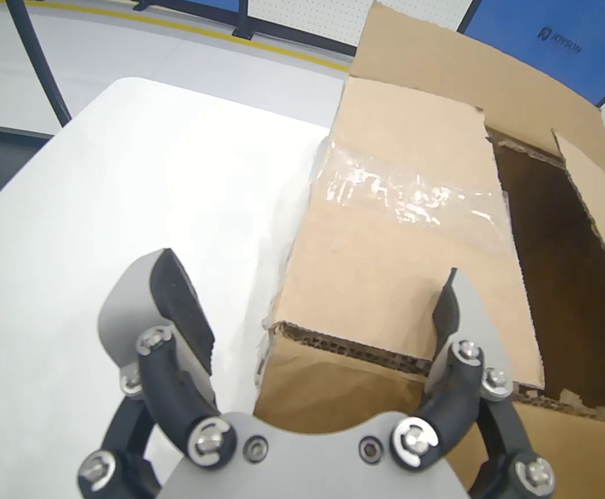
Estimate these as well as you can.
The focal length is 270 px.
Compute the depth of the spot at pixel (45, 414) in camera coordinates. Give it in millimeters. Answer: 195 mm from the camera.
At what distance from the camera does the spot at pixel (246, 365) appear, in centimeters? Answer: Depth: 24.3 cm.
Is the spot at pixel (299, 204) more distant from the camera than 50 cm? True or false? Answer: False
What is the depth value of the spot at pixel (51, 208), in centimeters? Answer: I'd estimate 28.8 cm.
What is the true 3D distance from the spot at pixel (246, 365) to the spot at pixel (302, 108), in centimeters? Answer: roughly 163.4 cm
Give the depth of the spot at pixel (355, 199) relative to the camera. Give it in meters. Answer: Looks like 0.152 m.
